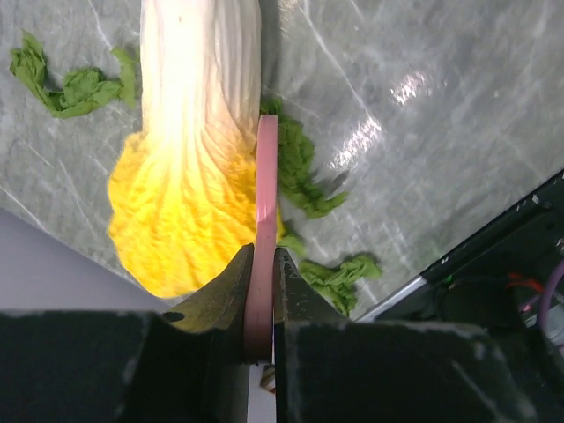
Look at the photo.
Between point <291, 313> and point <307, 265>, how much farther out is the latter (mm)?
The gap is 264 mm.

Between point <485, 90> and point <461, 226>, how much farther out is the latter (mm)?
The gap is 60 mm.

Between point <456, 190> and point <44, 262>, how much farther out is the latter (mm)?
The gap is 126 mm.

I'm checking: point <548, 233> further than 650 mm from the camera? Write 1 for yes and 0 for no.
0

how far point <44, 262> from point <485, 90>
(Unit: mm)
I get 479 mm.

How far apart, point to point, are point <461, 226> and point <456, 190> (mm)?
Estimated: 36 mm.

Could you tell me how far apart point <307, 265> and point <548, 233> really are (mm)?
Just about 205 mm.

